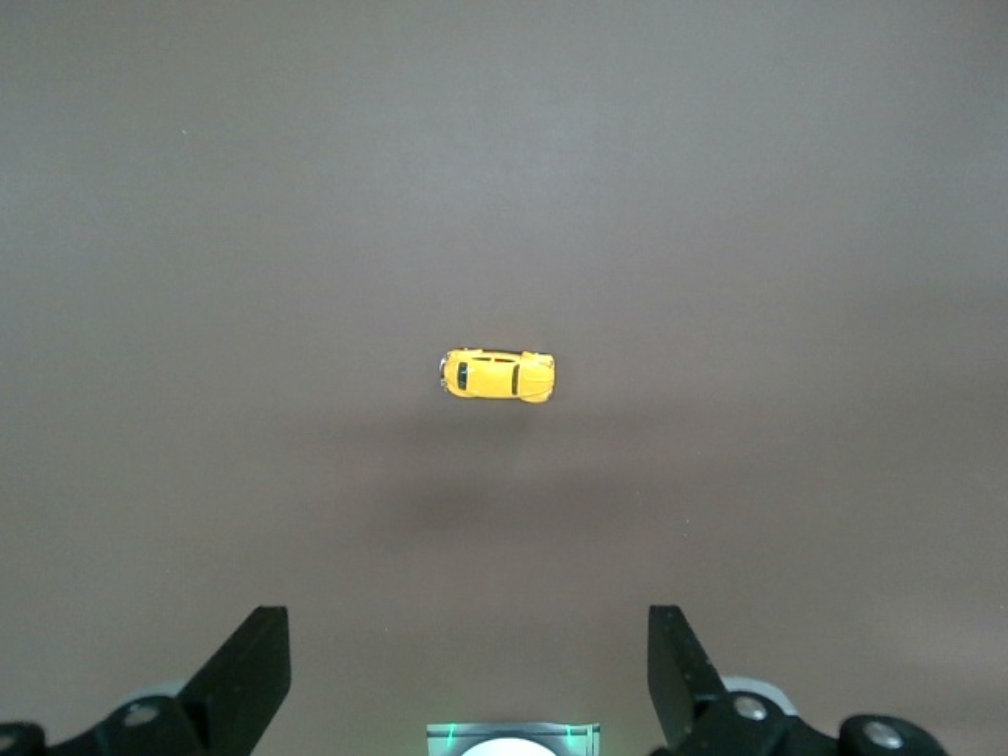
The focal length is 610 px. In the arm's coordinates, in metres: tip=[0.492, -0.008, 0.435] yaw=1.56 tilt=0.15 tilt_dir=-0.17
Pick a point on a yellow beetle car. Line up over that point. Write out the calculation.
Yellow beetle car: at (474, 374)
Spot straight below the gripper: (508, 343)
Offset right in the picture ≈ -0.031 m
Offset up in the picture ≈ -0.022 m
Picture right, in the arm's axes = (cos(yaw), sin(yaw)) = (cos(1.56), sin(1.56)) = (0.011, 1.000)
Picture up, in the arm's axes = (-sin(yaw), cos(yaw)) = (-1.000, 0.011)
Move = offset right · picture right + offset up · picture up = -0.031 · (0.011, 1.000) + (-0.022) · (-1.000, 0.011) = (0.022, -0.031) m
New position = tip + move = (0.492, -0.008) + (0.022, -0.031) = (0.514, -0.039) m
Distance to move = √(0.022² + (-0.031)²) = 0.038 m
Lined up to begin with (within 0.02 m)? 0.038 ≥ 0.02, so no
